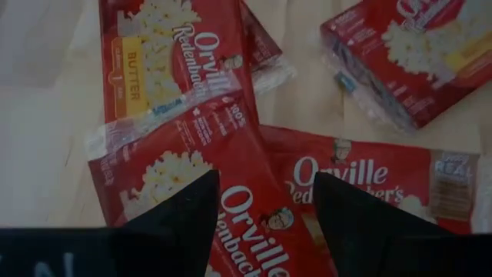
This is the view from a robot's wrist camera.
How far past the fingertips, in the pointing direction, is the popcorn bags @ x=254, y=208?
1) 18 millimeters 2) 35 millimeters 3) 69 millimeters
1)
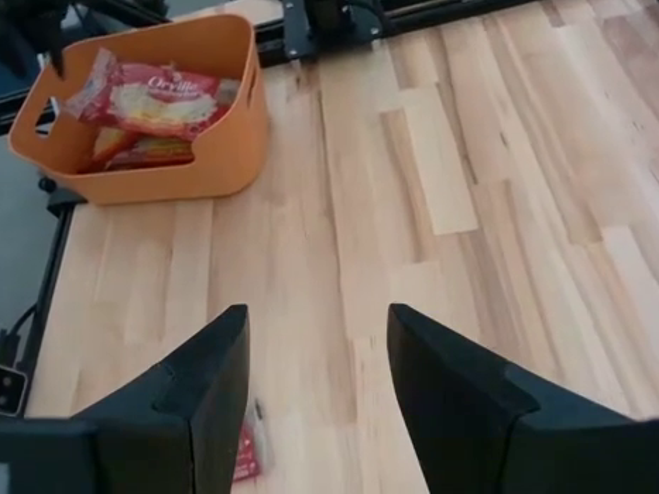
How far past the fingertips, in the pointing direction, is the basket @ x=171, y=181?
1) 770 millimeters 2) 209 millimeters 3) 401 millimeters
3)
